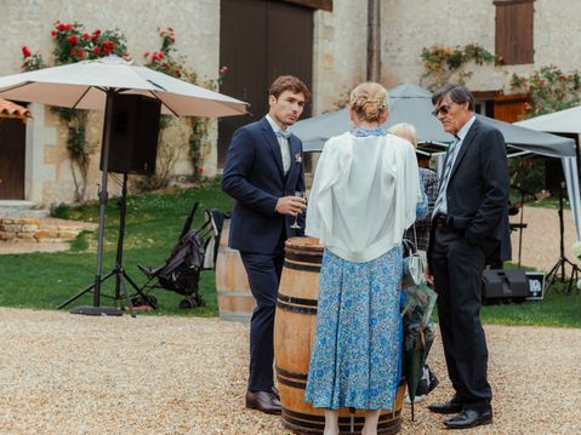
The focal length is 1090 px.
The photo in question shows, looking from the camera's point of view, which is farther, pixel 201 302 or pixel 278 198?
pixel 201 302

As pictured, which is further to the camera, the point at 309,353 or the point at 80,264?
the point at 80,264

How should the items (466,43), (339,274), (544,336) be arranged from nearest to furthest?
(339,274) < (544,336) < (466,43)

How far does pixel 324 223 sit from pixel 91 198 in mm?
15756

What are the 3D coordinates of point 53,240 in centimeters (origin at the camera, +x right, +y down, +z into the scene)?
(-371, 36, 1699)

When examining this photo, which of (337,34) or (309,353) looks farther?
(337,34)

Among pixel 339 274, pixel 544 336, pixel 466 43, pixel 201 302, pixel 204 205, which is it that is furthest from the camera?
pixel 466 43

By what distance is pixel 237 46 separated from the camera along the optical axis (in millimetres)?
22340

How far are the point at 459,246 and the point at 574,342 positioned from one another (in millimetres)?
3274

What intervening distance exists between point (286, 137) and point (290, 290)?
958 mm

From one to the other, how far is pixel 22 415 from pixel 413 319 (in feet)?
6.48

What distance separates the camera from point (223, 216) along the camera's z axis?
9419 mm

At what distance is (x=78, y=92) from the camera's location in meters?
10.5

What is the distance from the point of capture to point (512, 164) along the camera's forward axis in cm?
2209

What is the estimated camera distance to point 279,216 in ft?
17.8

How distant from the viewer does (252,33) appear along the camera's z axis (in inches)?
892

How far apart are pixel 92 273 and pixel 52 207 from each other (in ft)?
20.7

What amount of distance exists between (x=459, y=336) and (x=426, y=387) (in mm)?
307

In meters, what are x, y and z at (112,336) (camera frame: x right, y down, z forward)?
(-1.27, 0.84, 7.72)

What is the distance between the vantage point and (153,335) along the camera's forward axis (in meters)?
7.82

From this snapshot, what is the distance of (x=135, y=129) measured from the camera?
9.32 metres

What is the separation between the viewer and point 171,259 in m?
10.3

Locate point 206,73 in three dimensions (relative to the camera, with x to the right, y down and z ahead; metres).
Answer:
(-1.67, -2.87, 21.57)
